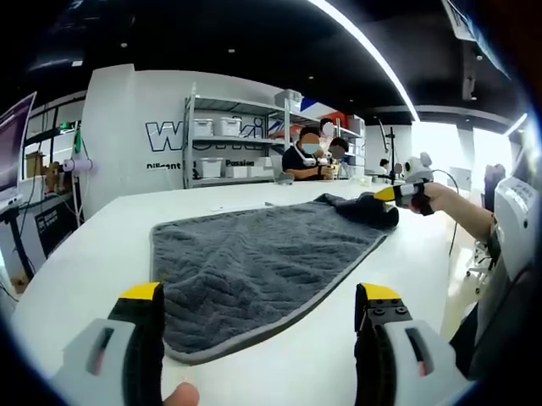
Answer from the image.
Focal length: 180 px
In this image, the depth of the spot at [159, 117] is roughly 2.3 m.
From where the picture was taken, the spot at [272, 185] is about 1.2 m away.
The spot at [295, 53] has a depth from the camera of 2.4 m.
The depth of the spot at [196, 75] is 2.4 m.
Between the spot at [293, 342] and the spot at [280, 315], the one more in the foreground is the spot at [293, 342].
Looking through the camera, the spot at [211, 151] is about 3.0 m away.
